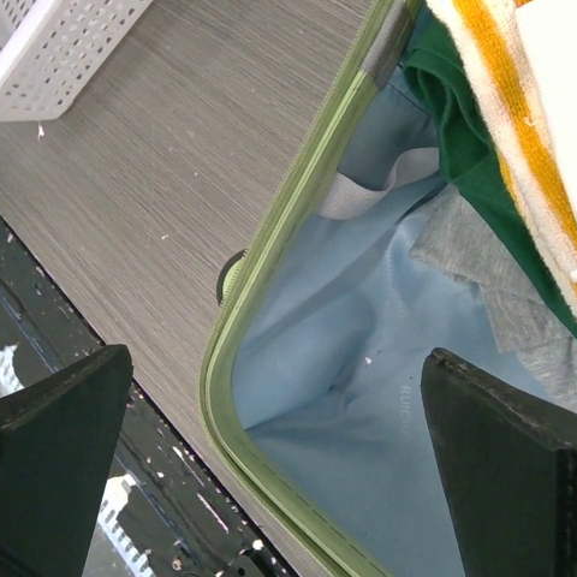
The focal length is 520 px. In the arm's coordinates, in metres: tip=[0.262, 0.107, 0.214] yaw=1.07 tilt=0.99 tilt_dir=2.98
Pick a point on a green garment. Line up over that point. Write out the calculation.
Green garment: pixel (435, 75)
Spot straight below the gripper: (415, 332)
Gap right in the picture: about 0.030 m
Gap up in the picture: about 0.119 m
Picture right, in the arm's axes = (cos(yaw), sin(yaw)) = (cos(1.07), sin(1.07)) = (0.480, 0.877)
Picture up, in the arm's axes = (-sin(yaw), cos(yaw)) = (-0.877, 0.480)
Move = gap right * picture right + gap up * picture up = 0.030 * (0.480, 0.877) + 0.119 * (-0.877, 0.480) = (-0.090, 0.083) m
Goal = tip + move = (0.262, 0.107) + (-0.090, 0.083) = (0.172, 0.190) m
Distance to move = sqrt((-0.090)^2 + 0.083^2) = 0.122 m
Already lined up (within 0.02 m)? 0.122 >= 0.02, so no
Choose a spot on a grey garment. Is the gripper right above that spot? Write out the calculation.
Grey garment: pixel (459, 247)
Spot straight below the gripper: (415, 332)
Gap right in the picture: about 0.032 m
Gap up in the picture: about 0.047 m
Picture right, in the arm's axes = (cos(yaw), sin(yaw)) = (cos(1.07), sin(1.07)) = (0.480, 0.877)
Picture up, in the arm's axes = (-sin(yaw), cos(yaw)) = (-0.877, 0.480)
Move = gap right * picture right + gap up * picture up = 0.032 * (0.480, 0.877) + 0.047 * (-0.877, 0.480) = (-0.026, 0.051) m
Goal = tip + move = (0.262, 0.107) + (-0.026, 0.051) = (0.236, 0.158) m
Distance to move = sqrt((-0.026)^2 + 0.051^2) = 0.057 m
Lined up (within 0.02 m)? 0.057 >= 0.02, so no
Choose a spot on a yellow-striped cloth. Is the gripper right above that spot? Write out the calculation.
Yellow-striped cloth: pixel (541, 215)
Spot straight below the gripper: (415, 332)
Gap right in the picture: about 0.071 m
Gap up in the picture: about 0.050 m
Picture right, in the arm's axes = (cos(yaw), sin(yaw)) = (cos(1.07), sin(1.07)) = (0.480, 0.877)
Picture up, in the arm's axes = (-sin(yaw), cos(yaw)) = (-0.877, 0.480)
Move = gap right * picture right + gap up * picture up = 0.071 * (0.480, 0.877) + 0.050 * (-0.877, 0.480) = (-0.010, 0.086) m
Goal = tip + move = (0.262, 0.107) + (-0.010, 0.086) = (0.252, 0.193) m
Distance to move = sqrt((-0.010)^2 + 0.086^2) = 0.087 m
Lined up (within 0.02 m)? 0.087 >= 0.02, so no
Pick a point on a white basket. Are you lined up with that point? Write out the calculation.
White basket: pixel (0, 59)
Spot straight below the gripper: (415, 332)
Gap right in the picture: about -0.272 m
Gap up in the picture: about 0.194 m
Picture right, in the arm's axes = (cos(yaw), sin(yaw)) = (cos(1.07), sin(1.07)) = (0.480, 0.877)
Picture up, in the arm's axes = (-sin(yaw), cos(yaw)) = (-0.877, 0.480)
Move = gap right * picture right + gap up * picture up = -0.272 * (0.480, 0.877) + 0.194 * (-0.877, 0.480) = (-0.301, -0.145) m
Goal = tip + move = (0.262, 0.107) + (-0.301, -0.145) = (-0.039, -0.038) m
Distance to move = sqrt((-0.301)^2 + (-0.145)^2) = 0.334 m
Lined up (within 0.02 m)? 0.334 >= 0.02, so no
